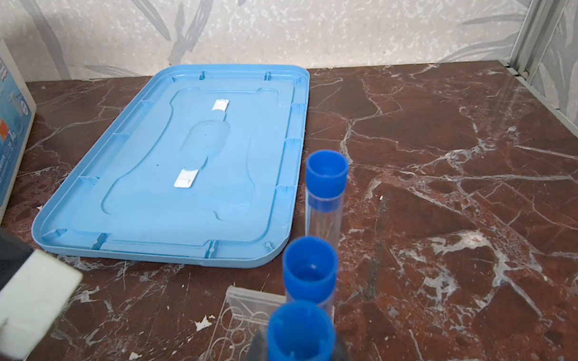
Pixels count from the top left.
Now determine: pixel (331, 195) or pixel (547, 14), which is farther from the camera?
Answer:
Pixel (547, 14).
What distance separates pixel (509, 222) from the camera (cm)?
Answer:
Around 29.8 centimeters.
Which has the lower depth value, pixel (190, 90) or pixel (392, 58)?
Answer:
Pixel (190, 90).
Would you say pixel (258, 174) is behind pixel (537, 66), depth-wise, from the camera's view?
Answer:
No.
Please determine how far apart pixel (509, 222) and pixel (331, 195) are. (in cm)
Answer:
Around 25.5 centimeters.
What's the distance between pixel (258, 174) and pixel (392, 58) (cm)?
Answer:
Around 35.9 centimeters.
